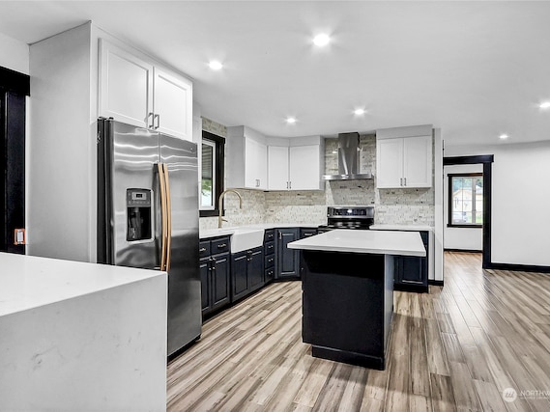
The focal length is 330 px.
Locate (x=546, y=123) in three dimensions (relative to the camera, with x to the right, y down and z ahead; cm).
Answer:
(385, -118, 483)

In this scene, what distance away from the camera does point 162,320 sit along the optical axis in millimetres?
798

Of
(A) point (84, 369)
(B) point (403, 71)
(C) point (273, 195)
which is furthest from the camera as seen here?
(C) point (273, 195)

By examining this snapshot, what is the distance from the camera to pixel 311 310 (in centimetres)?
265

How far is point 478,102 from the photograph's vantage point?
12.7 ft

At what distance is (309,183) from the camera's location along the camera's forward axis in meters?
5.61

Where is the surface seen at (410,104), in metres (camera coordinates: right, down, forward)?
(1.58, -1.19, 3.94)

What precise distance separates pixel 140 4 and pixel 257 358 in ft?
8.41

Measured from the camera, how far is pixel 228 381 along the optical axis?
2.23m

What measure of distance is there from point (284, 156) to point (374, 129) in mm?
1513

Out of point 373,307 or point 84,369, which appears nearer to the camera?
point 84,369

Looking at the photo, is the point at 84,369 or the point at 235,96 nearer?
the point at 84,369

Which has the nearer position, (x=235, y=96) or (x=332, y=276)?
(x=332, y=276)

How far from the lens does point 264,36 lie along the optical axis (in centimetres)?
235

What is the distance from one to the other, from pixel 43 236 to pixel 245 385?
176cm

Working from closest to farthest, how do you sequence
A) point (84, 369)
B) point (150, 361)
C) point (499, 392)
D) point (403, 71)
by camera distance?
point (84, 369), point (150, 361), point (499, 392), point (403, 71)

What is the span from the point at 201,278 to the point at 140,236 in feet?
3.41

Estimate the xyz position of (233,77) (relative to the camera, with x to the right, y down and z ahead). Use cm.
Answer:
(-39, -120, 309)

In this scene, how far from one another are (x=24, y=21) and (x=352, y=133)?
4.30 meters

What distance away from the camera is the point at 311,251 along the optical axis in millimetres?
2647

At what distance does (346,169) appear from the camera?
541 centimetres

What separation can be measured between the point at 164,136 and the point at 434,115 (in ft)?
11.5

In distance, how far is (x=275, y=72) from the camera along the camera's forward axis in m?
2.99
